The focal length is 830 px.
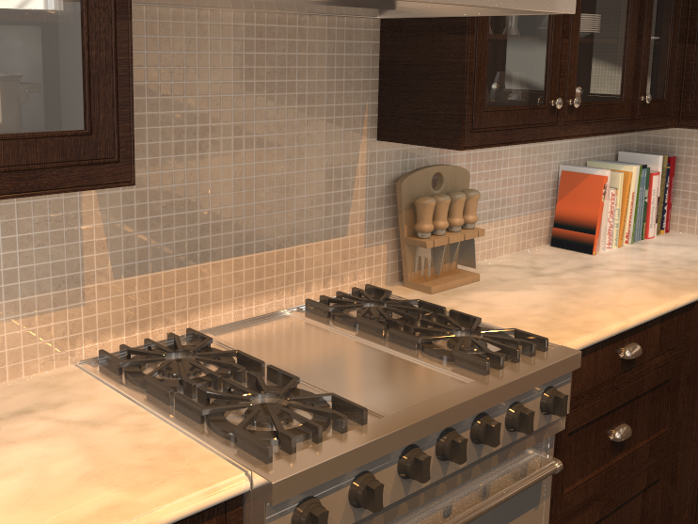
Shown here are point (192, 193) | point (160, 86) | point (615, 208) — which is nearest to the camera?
point (160, 86)

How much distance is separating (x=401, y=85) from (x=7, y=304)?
1143 mm

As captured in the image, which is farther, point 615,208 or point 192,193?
point 615,208

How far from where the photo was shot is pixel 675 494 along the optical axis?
2.66 metres

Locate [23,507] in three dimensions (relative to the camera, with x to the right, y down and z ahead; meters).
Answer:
(-0.48, 0.36, 1.25)

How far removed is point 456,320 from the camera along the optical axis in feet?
6.96

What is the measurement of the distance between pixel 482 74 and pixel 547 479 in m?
1.00

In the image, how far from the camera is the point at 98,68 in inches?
54.0

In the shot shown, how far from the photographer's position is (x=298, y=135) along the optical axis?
2.11m

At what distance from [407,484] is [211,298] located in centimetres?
69

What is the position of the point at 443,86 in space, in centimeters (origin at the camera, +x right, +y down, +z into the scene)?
(24, -45, 211)

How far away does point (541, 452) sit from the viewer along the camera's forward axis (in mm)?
2005

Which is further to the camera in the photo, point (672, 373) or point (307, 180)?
point (672, 373)

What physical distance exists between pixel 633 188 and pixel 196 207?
1747 mm

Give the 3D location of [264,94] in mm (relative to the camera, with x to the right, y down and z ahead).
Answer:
(-206, -410, 2003)

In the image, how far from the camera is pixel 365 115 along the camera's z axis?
2259mm

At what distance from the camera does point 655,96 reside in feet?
9.13

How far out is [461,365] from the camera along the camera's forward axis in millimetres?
1839

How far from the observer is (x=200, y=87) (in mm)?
1870

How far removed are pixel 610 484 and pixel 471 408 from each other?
2.87ft

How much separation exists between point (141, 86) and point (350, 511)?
97cm

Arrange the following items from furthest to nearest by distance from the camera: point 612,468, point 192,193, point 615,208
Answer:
point 615,208 > point 612,468 > point 192,193

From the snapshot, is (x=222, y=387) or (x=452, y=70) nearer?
(x=222, y=387)
